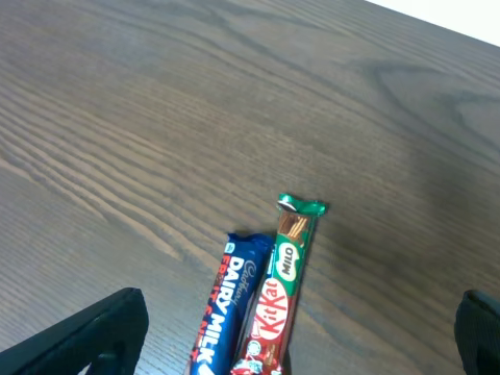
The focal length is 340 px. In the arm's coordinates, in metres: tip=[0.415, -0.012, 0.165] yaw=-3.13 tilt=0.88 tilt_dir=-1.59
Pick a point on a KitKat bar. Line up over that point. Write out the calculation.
KitKat bar: at (261, 352)
Spot straight below the gripper: (287, 327)
Gap right in the image ≈ -0.018 m
Gap up in the image ≈ -0.016 m
Image right, in the arm's axes = (cos(yaw), sin(yaw)) = (cos(-3.13), sin(-3.13)) = (-1.000, -0.012)
Image up, in the arm's axes = (-sin(yaw), cos(yaw)) = (0.012, -1.000)
Move = gap right × image right + gap up × image up = -0.018 × (-1.000, -0.012) + (-0.016) × (0.012, -1.000) = (0.018, 0.016) m
Target = tip + move = (0.415, -0.012) + (0.018, 0.016) = (0.433, 0.004) m
Distance to move = √(0.018² + 0.016²) = 0.024 m
Lined up already (within 0.02 m)? 0.024 ≥ 0.02, so no
